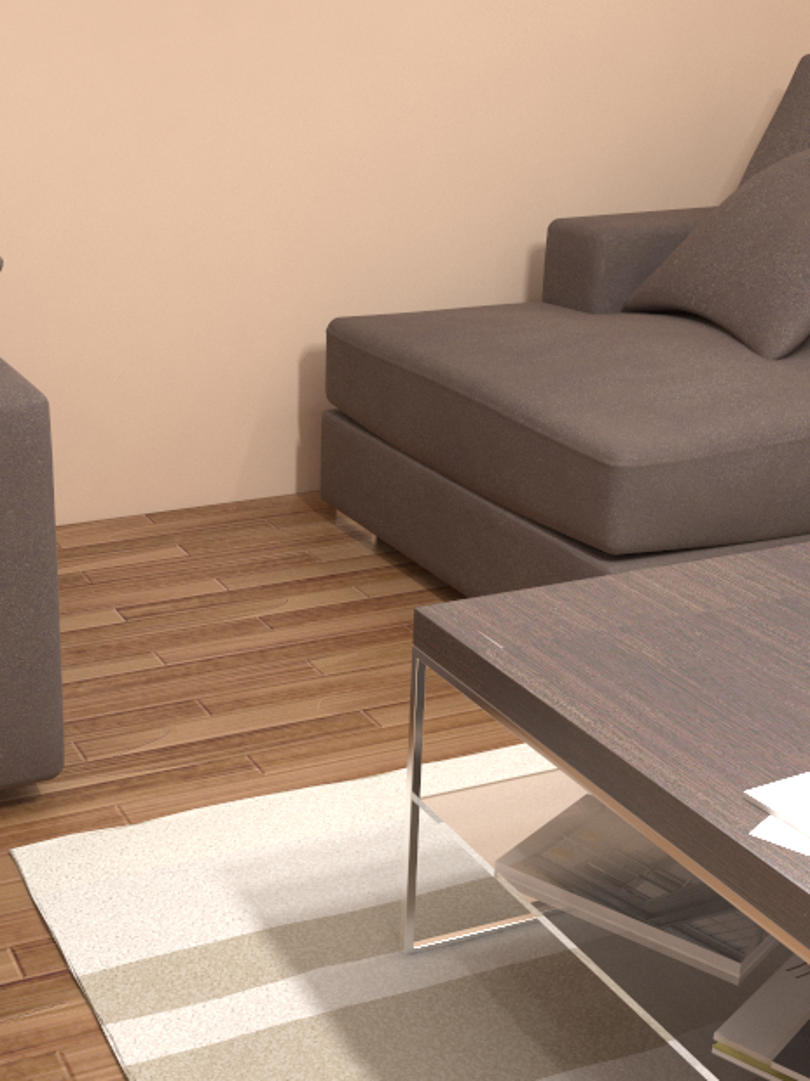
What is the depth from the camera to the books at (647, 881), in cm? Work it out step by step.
Opposite edges: (539, 827), (739, 983)
True size parallel to the image plane ≈ 32.7 cm
Size in the image = √((739 - 539)² + (983 - 827)²) = 254 px
Focal length ≈ 1550 px
Depth = focal length · true size / size in the image = 1550 · 32.7 / 254 = 199.5 cm
